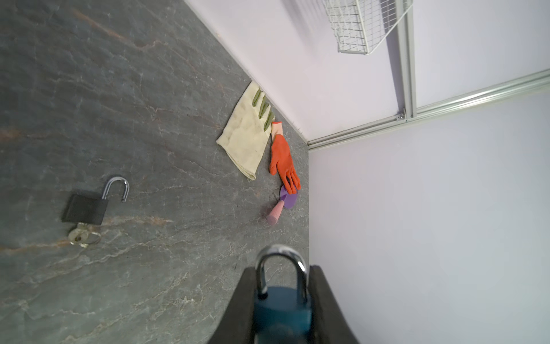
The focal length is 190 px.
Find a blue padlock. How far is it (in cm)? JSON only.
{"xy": [281, 304], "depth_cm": 6.9}
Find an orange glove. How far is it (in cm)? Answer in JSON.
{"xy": [281, 159], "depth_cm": 58.9}
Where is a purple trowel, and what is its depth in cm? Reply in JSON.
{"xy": [287, 201], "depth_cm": 58.8}
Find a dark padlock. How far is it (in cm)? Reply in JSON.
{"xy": [86, 209], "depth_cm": 21.4}
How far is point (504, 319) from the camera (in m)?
0.448
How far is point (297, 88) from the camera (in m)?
0.637
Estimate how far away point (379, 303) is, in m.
0.573
